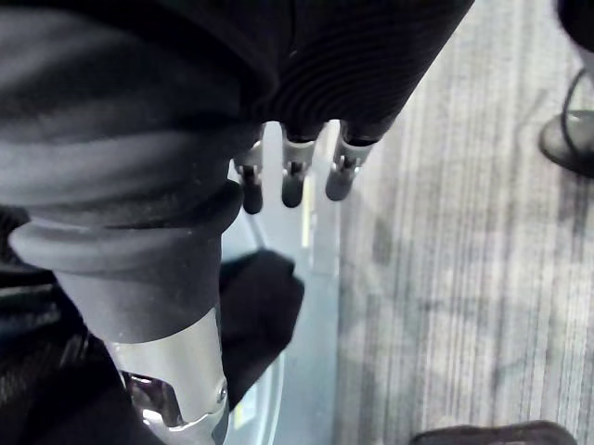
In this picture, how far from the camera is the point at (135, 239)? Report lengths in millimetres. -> 70 mm.
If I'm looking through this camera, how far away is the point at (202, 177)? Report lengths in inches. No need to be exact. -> Estimated at 3 in.
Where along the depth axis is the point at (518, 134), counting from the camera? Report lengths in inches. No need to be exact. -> It's about 18 in away.
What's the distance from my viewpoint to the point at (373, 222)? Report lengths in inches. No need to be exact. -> It's roughly 22 in from the lens.
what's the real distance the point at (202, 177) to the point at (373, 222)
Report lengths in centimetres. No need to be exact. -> I'd say 53 cm.
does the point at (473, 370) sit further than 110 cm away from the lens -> no
